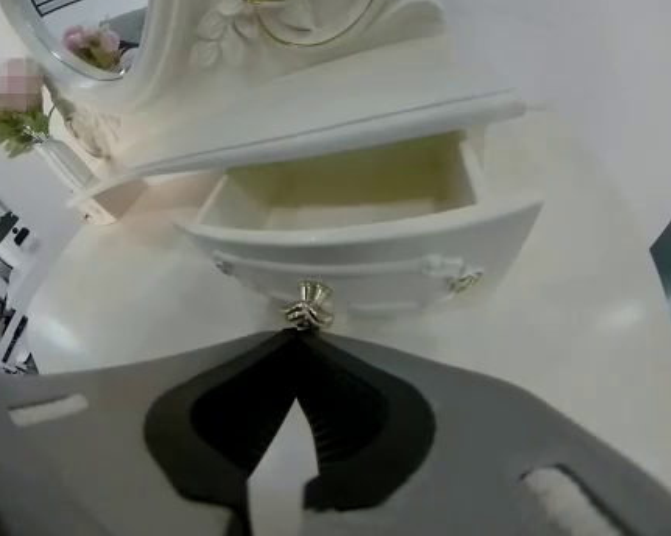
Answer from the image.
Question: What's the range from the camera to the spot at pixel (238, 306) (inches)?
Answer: Roughly 7.0 in

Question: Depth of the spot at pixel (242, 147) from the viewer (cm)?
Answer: Roughly 10.9 cm

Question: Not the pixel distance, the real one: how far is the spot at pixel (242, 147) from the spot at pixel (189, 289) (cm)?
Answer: Roughly 15.2 cm

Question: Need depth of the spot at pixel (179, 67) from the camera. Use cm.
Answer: Roughly 16.3 cm

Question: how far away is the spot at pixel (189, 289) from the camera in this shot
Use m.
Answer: Roughly 0.198 m

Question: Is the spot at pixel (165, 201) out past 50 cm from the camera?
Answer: No

